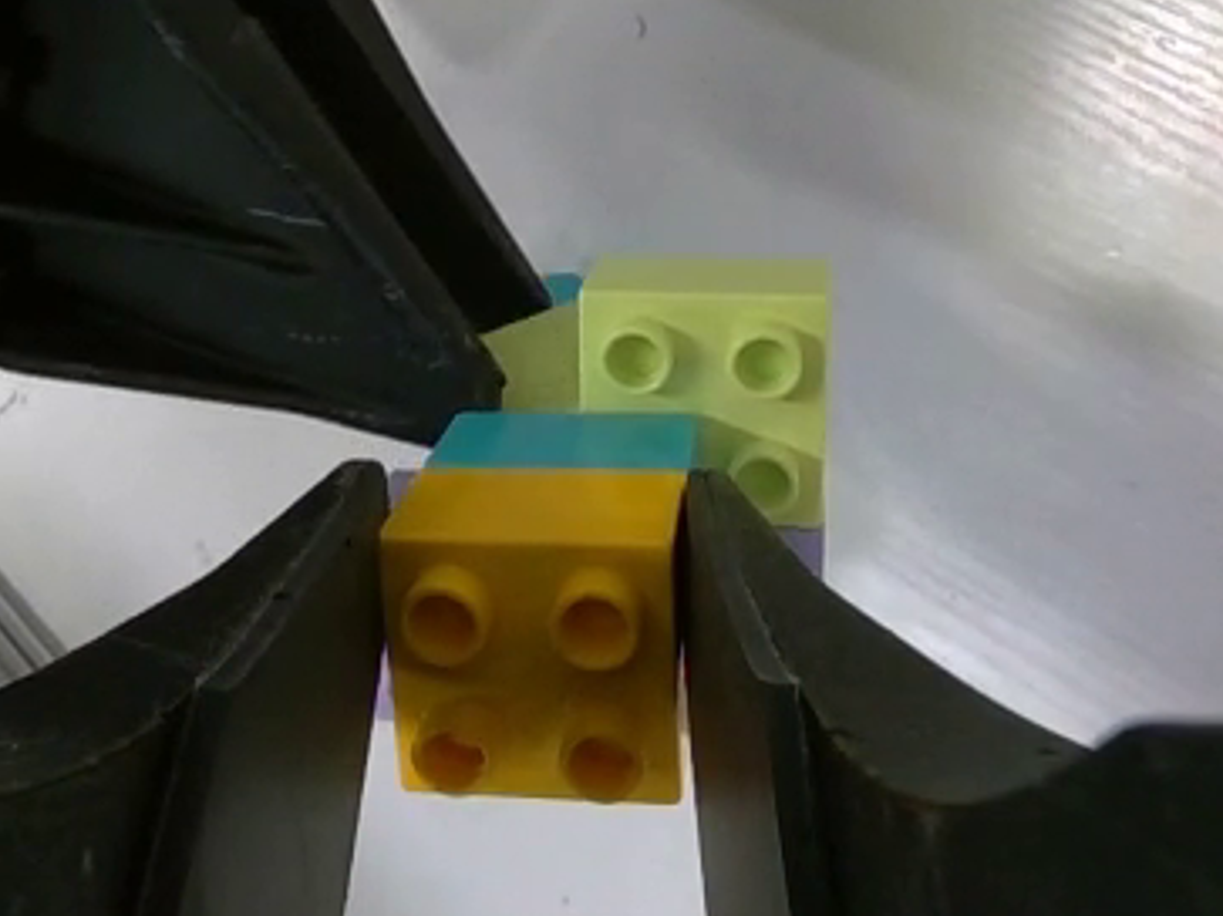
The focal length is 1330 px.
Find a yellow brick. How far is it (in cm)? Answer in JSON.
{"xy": [530, 668], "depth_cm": 13.7}
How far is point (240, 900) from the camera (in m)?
0.08
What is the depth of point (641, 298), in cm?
16.7
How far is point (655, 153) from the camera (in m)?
0.32
